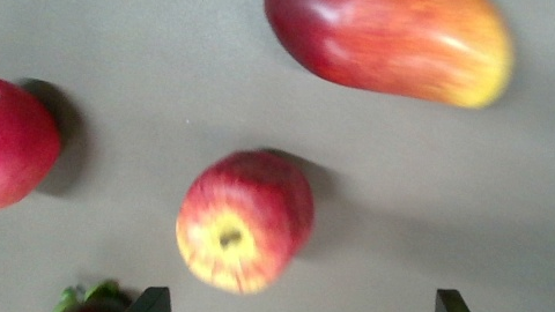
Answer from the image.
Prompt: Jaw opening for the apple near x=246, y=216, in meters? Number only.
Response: 0.062

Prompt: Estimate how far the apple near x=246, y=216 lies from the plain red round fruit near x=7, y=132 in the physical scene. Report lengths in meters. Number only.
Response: 0.151

